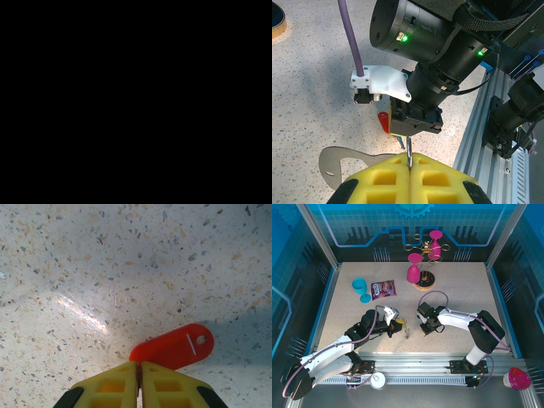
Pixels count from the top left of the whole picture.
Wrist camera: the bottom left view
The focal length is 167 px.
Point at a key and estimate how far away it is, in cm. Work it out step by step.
Location: (176, 348)
Endpoints: (165, 334), (179, 368)
Apparent size = √((179 - 165)² + (368 - 334)²) = 37 px
Real size ≈ 2.1 cm
Distance from the camera = focal length × real size / apparent size = 167 × 2.1 / 37 = 9.5 cm
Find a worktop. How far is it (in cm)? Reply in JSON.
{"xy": [127, 267], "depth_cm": 8.5}
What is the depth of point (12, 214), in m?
0.082
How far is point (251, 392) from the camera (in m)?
0.100
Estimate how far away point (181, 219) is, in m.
0.077
